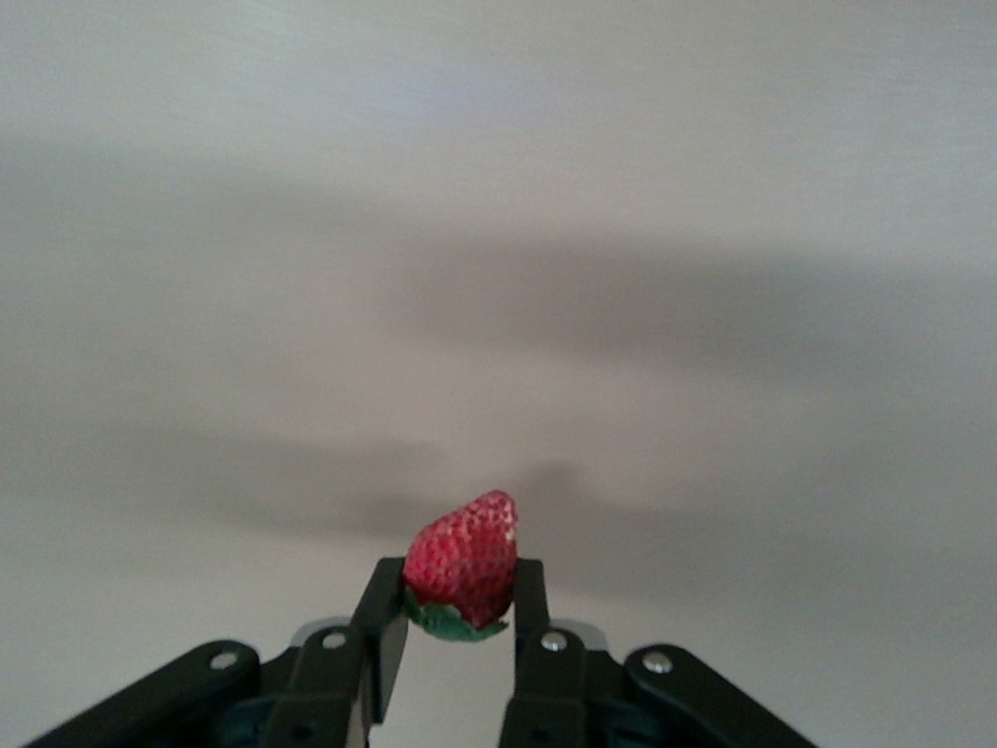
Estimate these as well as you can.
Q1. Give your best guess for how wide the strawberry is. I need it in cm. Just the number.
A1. 2.7

